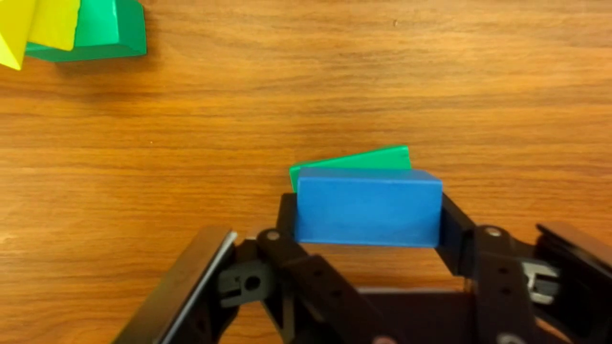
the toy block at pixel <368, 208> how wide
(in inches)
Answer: Approx. 1.4 inches.
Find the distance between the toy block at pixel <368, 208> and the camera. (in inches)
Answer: Approx. 5.9 inches.
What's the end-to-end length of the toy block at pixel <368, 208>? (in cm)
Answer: Approx. 6.1 centimeters.
